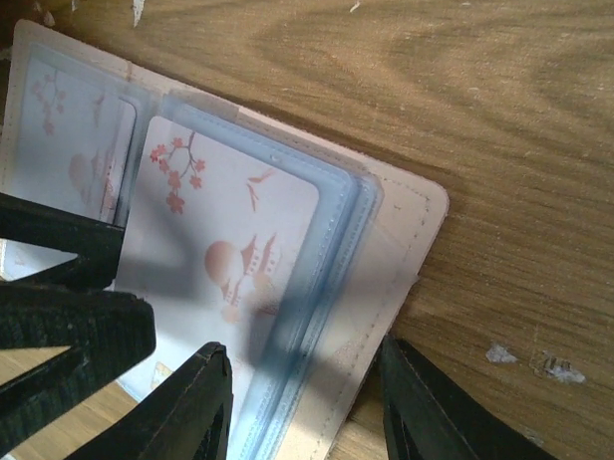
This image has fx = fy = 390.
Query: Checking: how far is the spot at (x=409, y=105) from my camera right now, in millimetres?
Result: 88 millimetres
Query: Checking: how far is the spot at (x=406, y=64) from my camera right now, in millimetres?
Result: 87 millimetres
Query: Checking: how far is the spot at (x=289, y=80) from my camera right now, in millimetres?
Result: 100 millimetres
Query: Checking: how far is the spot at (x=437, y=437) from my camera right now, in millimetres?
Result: 64 millimetres
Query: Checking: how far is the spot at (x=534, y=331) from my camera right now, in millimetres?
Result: 82 millimetres
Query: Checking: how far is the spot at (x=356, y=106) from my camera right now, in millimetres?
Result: 93 millimetres
